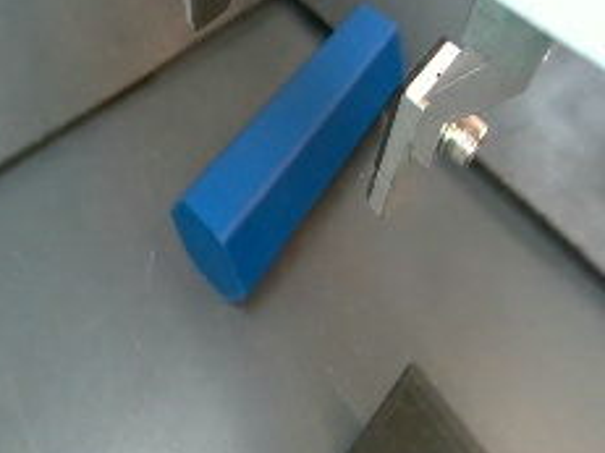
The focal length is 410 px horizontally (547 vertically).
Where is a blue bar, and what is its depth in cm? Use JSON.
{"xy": [237, 221], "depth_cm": 17.7}
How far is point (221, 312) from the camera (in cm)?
20.4
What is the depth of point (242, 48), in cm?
29.8
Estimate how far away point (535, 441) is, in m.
0.180
